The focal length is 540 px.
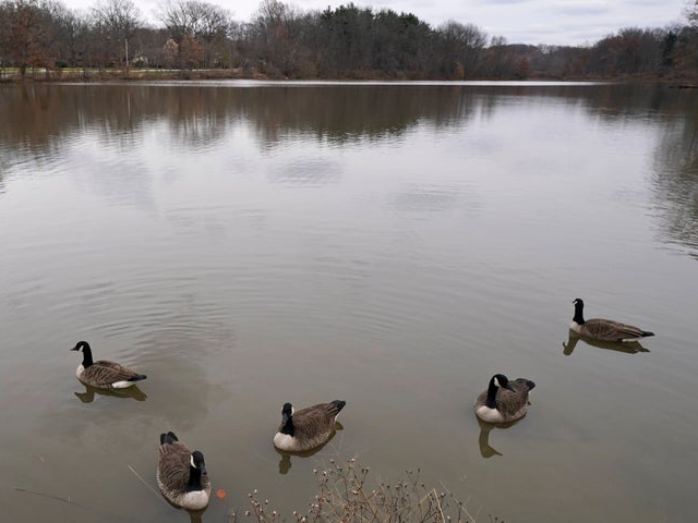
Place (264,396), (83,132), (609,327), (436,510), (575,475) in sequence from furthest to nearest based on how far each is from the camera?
(83,132), (609,327), (264,396), (575,475), (436,510)

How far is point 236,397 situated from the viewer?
8.55 m

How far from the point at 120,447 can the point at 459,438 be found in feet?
15.9

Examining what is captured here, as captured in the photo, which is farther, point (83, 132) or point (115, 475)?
point (83, 132)

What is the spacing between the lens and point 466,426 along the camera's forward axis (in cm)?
815

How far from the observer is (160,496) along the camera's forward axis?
22.1 ft

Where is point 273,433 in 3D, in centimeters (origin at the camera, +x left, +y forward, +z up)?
(111, 783, -251)

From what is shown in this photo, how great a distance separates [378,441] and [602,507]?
9.65ft

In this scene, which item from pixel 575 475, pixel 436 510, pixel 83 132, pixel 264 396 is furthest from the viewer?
pixel 83 132

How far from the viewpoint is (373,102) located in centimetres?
5657

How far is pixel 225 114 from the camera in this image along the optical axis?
141ft

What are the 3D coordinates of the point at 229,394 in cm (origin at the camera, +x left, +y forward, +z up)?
(193, 861, -215)

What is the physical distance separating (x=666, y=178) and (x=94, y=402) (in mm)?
24487

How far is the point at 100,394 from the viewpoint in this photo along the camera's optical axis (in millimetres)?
8637

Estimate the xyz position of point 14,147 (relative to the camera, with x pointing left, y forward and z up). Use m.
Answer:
(17.32, 27.39, 5.90)

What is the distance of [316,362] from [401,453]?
2597 millimetres

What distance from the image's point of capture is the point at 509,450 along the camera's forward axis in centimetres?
774

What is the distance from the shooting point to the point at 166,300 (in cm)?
1156

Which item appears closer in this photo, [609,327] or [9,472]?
[9,472]

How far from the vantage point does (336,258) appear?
1402 centimetres

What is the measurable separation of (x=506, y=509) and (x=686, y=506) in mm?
2248

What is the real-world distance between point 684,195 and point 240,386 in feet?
65.2
